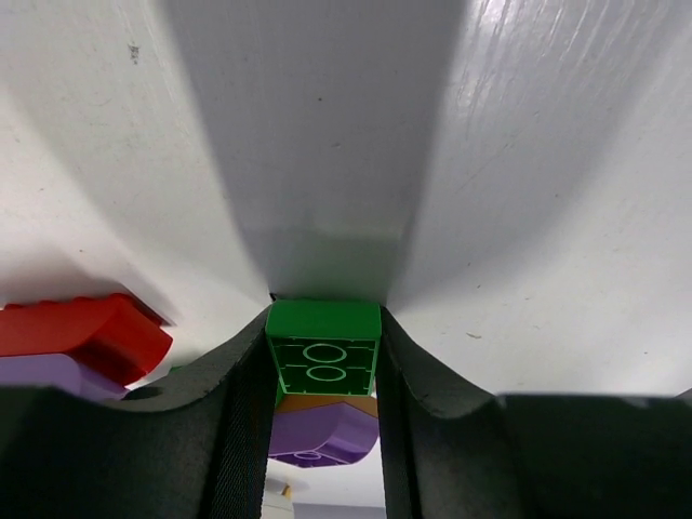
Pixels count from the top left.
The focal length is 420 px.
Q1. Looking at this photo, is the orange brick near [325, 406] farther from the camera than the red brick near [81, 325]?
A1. Yes

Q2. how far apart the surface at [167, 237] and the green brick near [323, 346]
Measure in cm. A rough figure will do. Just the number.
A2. 6

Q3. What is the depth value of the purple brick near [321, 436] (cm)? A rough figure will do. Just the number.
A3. 19

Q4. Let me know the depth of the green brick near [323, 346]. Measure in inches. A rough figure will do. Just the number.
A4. 5

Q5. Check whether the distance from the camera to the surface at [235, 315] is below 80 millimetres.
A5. No

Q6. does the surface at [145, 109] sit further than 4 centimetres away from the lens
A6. Yes

